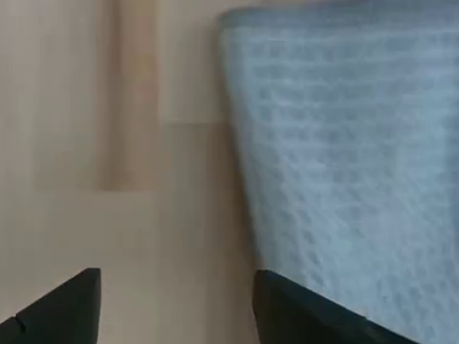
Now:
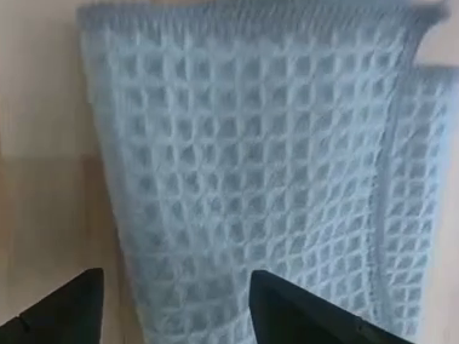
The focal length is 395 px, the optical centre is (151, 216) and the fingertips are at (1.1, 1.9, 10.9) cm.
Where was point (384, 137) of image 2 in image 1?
out of view
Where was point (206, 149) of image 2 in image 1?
[314, 112]
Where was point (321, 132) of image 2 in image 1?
[406, 101]
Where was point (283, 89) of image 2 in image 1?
[374, 66]
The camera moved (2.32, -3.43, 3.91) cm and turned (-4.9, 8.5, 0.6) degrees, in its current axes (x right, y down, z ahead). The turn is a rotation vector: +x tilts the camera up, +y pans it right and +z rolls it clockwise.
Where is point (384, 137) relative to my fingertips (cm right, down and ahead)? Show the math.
Match in image 1: out of view, so can't triangulate
Depth ≈ 13.9 cm
Right of the camera = (x - centre x) · depth / focal length = (384 - 151) · 13.9 / 395 = 8.2 cm
Down from the camera = (y - centre y) · depth / focal length = (137 - 216) · 13.9 / 395 = -2.8 cm
From the fingertips = (right, down, depth) - fingertips = (8.2, -2.8, 13.9) - (1.1, 1.9, 10.9) = (7.1, -4.7, 3.0) cm
Would the fingertips close on that exact spot? no
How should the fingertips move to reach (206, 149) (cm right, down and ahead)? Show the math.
Match in image 1: (314, 112)
Lens distortion: small
Corrected for the turn = (314, 112) rotated by (4.9, -8.5, -0.6) degrees = (251, 80)
Parallax in y = 80 - 149 = -69 px
Pixels from centre = 80 - 216 = -136 px
Depth = (focal length · move down - pixels from centre · move ahead) / parallax = (395 · (-3.43) - (-136) · 3.91) / (-69) = (-1354.85 - (-531.76)) / (-69) = -823.09 / (-69) = 11.9 cm
Right of the camera = (x - centre x) · depth / focal length = (206 - 151) · 11.9 / 395 = 1.7 cm
Down from the camera = (y - centre y) · depth / focal length = (149 - 216) · 11.9 / 395 = -2.0 cm
From the fingertips = (right, down, depth) - fingertips = (1.7, -2.0, 11.9) - (1.1, 1.9, 10.9) = (0.6, -3.9, 1.0) cm
Would the fingertips close on that exact spot? no
